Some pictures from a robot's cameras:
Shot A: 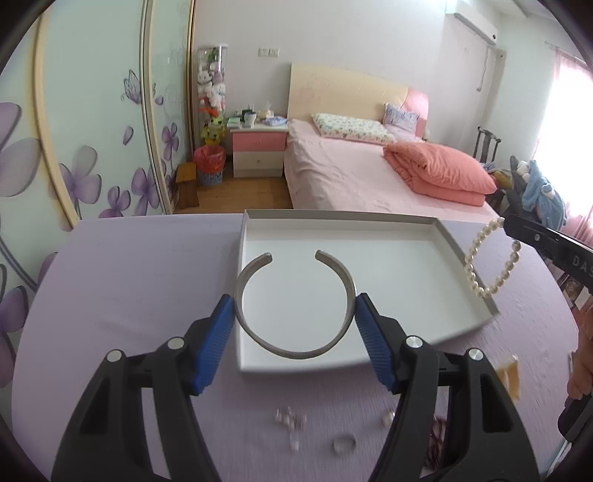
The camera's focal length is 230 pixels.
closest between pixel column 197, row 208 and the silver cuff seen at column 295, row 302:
the silver cuff seen at column 295, row 302
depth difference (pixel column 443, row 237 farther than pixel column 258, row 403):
0.17m
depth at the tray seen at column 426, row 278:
0.29m
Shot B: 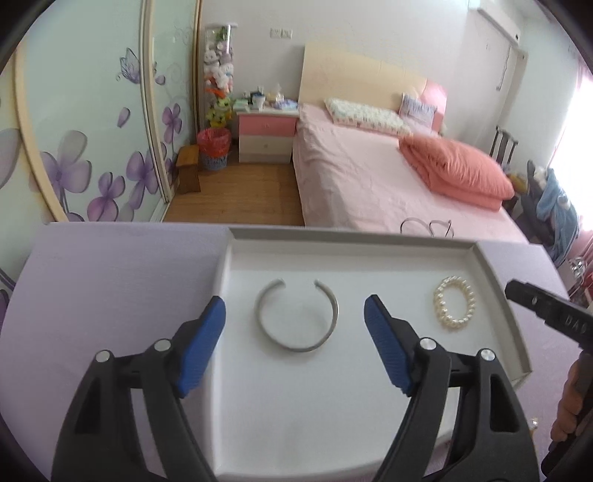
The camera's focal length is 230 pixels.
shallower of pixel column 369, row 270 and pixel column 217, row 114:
pixel column 369, row 270
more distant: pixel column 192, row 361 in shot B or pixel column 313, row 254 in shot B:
pixel column 313, row 254 in shot B
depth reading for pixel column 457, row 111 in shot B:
1.73m
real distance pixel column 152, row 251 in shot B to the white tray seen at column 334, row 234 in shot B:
0.20m
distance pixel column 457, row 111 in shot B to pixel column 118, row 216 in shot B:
3.06m
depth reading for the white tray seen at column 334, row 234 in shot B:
0.23m
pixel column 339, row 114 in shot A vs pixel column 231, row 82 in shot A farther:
pixel column 339, row 114 in shot A
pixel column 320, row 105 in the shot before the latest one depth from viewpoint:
1.79m
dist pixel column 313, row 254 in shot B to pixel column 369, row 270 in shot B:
0.06m
